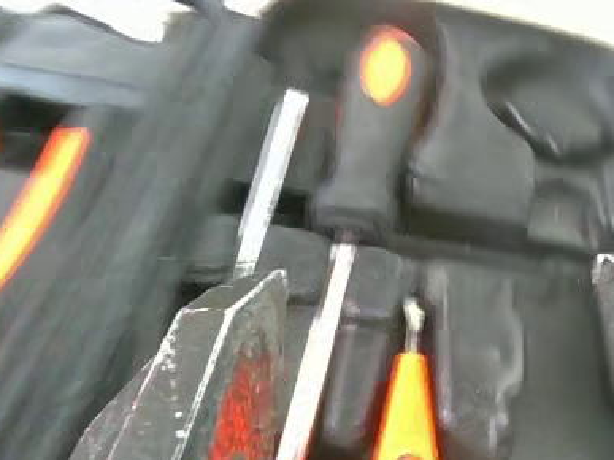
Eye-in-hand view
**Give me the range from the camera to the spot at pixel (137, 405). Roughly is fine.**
0.07 meters.

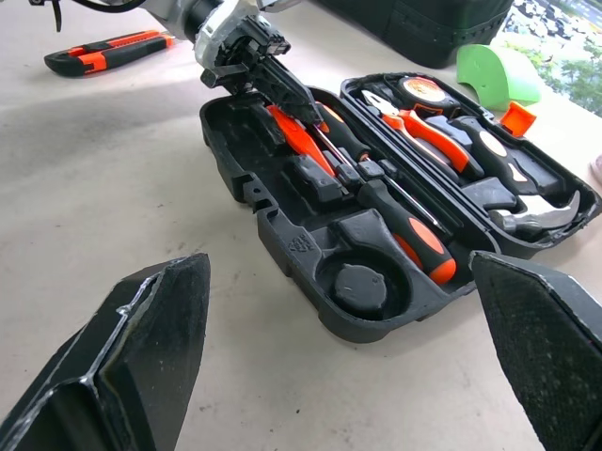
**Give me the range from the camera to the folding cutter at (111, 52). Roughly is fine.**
0.37 meters.

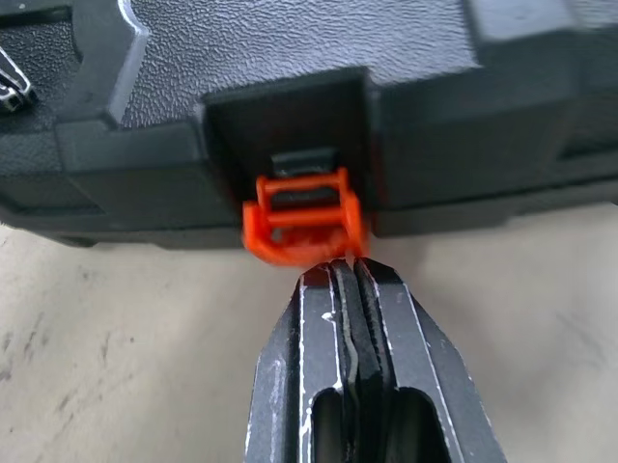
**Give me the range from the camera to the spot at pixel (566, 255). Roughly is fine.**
0.10 meters.

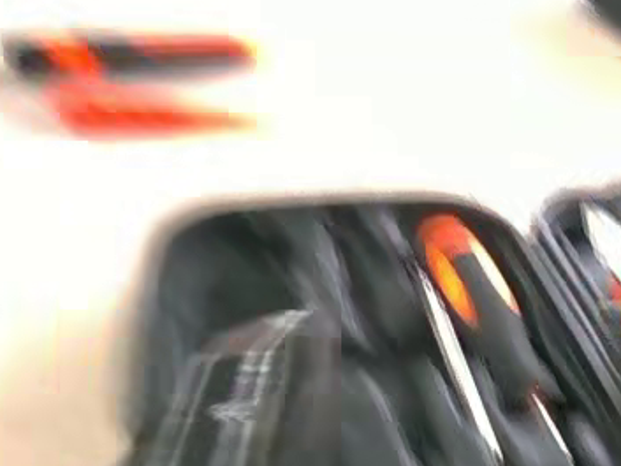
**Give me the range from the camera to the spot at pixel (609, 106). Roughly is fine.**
0.42 meters.

